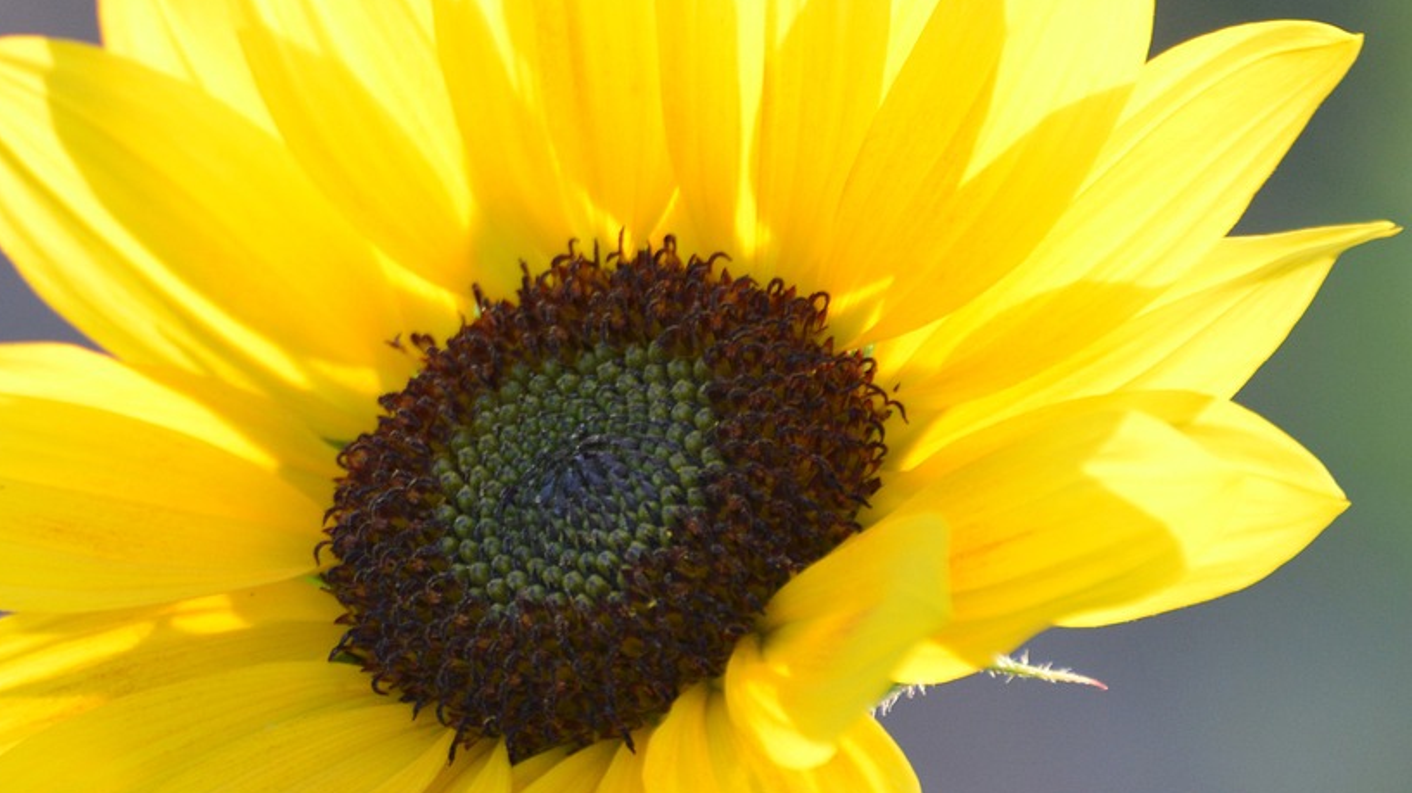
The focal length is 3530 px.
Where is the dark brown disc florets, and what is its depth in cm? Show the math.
Location: (598, 493)
Edges: (355, 662), (825, 334)
Apparent size = sqrt((825 - 355)**2 + (662 - 334)**2) = 573 px
Real size ~ 4.2 cm
Distance = focal length * real size / apparent size = 3530 * 4.2 / 573 = 25.9 cm
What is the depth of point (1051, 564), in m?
0.208
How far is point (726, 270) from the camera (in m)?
0.259
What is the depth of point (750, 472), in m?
0.250
